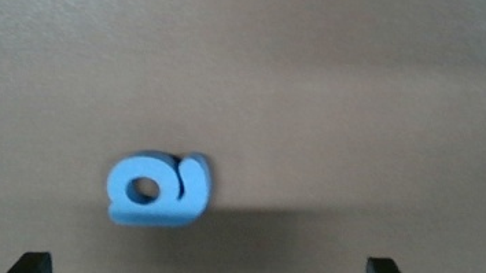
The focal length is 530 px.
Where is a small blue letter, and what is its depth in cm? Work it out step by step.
Position in the image: (186, 181)
Edge pixels: (107, 188), (210, 188)
Apparent span = 210 - 107 = 103 px
Real span ≈ 3.5 cm
Depth = focal length · real span / apparent span = 530 · 3.5 / 103 = 18.0 cm
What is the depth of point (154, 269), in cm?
19.1
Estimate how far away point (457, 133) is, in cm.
17.6
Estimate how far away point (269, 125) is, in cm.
18.0
